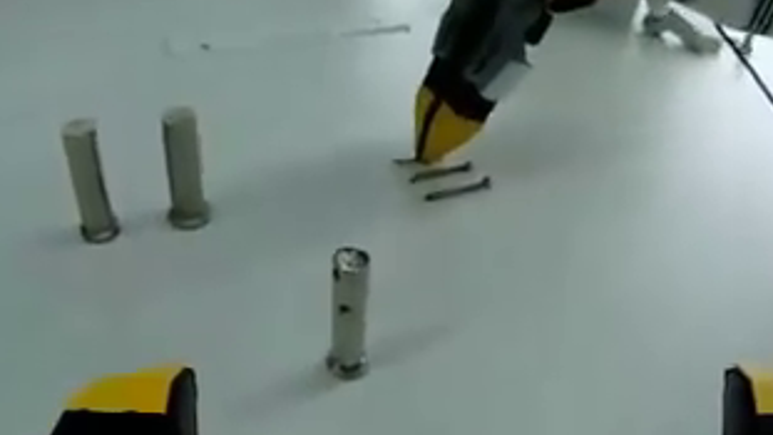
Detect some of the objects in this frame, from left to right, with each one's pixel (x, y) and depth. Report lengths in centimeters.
1. metal cylinder: [80, 142]; 21.1 cm
2. metal cylinder: [180, 130]; 23.8 cm
3. metal cylinder: [346, 356]; 20.0 cm

